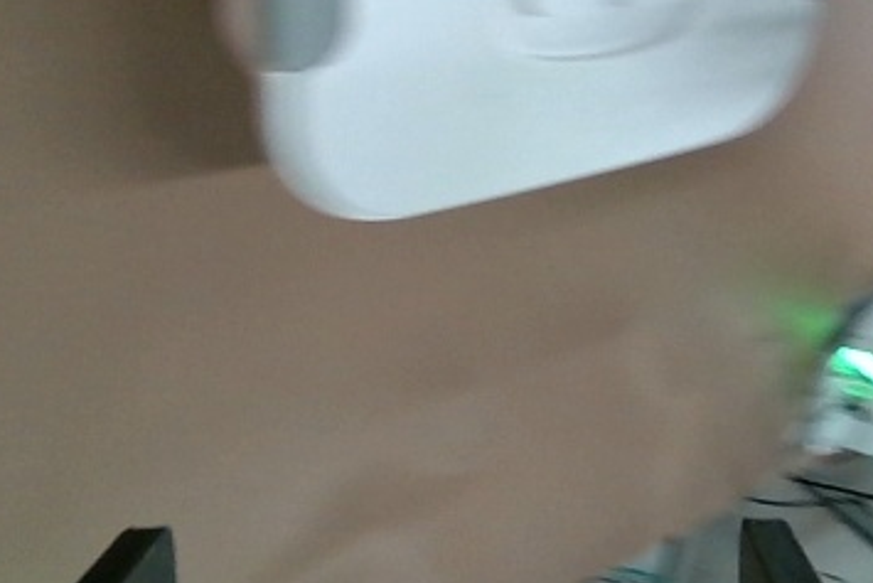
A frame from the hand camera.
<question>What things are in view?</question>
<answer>A white rounded object, a large brown surface, a glowing green light, some dark cables and two dark gripper tips.</answer>
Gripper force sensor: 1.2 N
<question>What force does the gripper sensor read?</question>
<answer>1.2 N</answer>
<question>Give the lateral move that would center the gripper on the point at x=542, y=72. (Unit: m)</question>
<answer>right 0.018</answer>
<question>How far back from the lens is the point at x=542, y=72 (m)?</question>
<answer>0.455</answer>
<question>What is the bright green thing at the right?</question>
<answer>A glowing light</answer>
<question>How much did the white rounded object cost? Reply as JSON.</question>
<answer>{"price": null, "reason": "can't tell from the photo"}</answer>
